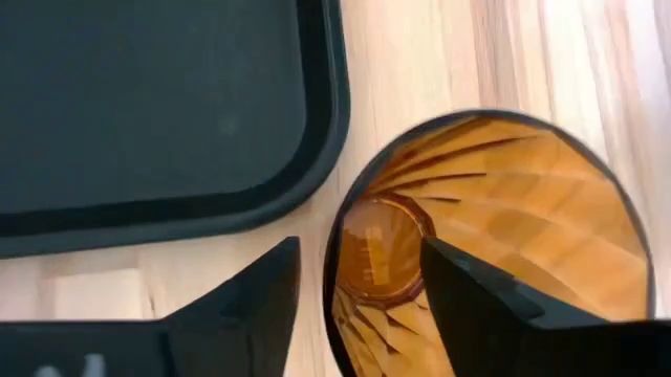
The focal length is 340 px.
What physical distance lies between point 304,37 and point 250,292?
17.5cm

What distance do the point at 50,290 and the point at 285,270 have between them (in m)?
0.164

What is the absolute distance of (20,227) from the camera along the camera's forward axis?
0.530 feet

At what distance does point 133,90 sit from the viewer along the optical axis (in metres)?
0.186

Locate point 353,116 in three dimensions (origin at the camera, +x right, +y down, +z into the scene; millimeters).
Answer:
(13, -45, 207)

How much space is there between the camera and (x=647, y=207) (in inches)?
9.45

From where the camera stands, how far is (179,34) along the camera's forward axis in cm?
19.3

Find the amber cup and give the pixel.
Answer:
[503, 209]

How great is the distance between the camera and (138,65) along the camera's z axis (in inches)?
7.39

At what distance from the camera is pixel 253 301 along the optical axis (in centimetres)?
6.4

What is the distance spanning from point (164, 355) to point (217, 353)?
1.1 cm

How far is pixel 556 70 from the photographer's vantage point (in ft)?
0.791

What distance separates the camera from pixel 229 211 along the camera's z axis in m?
0.174

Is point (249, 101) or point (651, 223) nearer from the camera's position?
point (249, 101)

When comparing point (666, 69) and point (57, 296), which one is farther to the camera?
point (666, 69)

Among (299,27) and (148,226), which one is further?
(299,27)

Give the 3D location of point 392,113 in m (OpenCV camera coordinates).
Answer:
(0.037, -0.049, 0.212)

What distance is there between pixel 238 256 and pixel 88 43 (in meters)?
0.143
